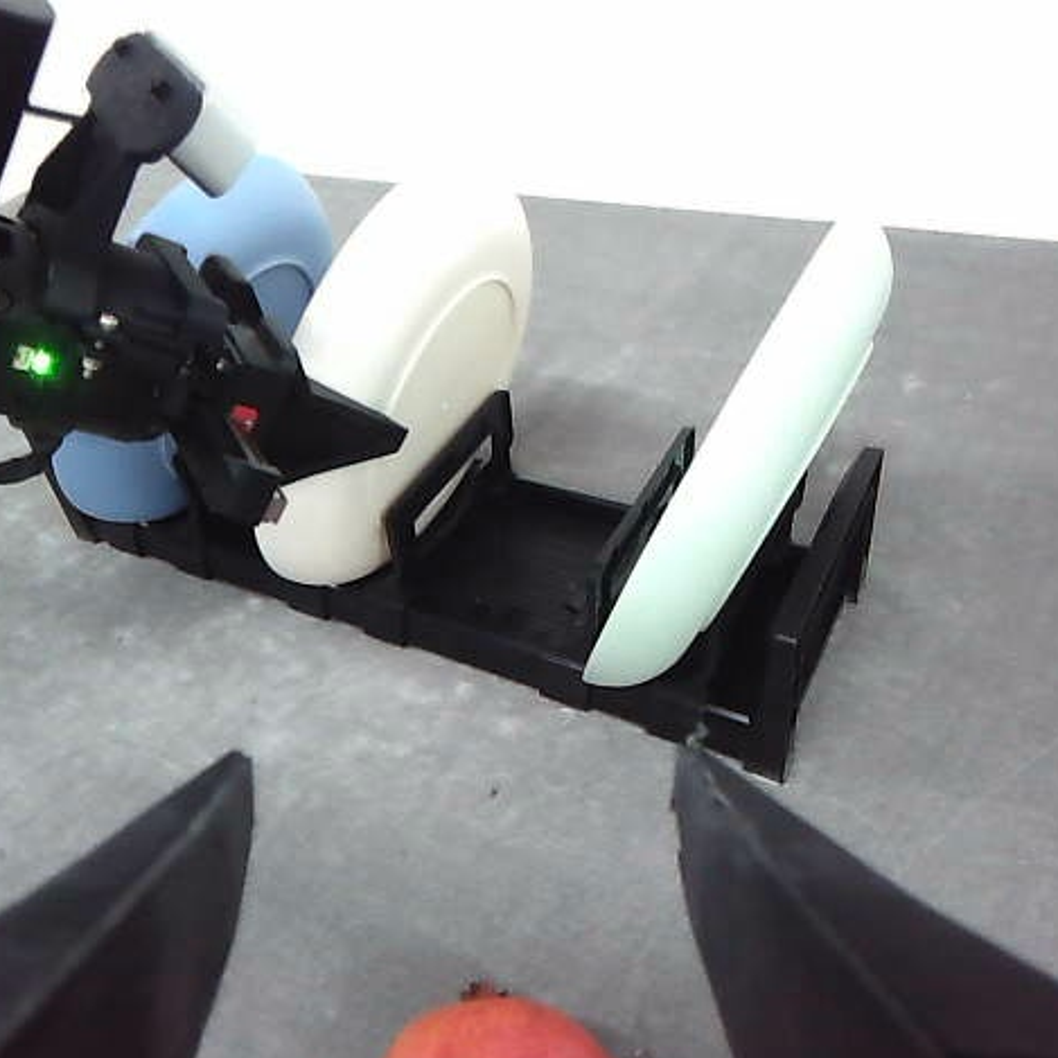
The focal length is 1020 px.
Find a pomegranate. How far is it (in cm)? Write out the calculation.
Pixel: (499, 1047)
Opposite edges: (398, 1036), (594, 1036)
Size in the image = 594 - 398 = 196 px
Real size: about 5.4 cm
Depth = focal length * real size / size in the image = 1020 * 5.4 / 196 = 28.1 cm
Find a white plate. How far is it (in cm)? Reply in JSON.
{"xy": [416, 316], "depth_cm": 36.4}
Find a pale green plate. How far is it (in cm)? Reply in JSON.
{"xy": [745, 483], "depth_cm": 29.8}
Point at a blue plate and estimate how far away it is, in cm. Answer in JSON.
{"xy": [294, 224], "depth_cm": 45.7}
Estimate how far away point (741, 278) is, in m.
0.68
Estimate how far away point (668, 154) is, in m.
0.74
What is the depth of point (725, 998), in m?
0.11
